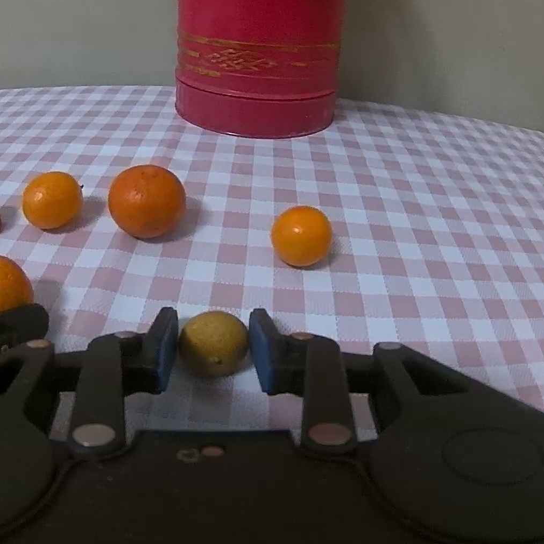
A gripper closing on the small orange fruit at (302, 235) needs an opening of about 0.030 metres.
In this image, the depth of the small orange fruit at (302, 235) is roughly 0.187 metres.
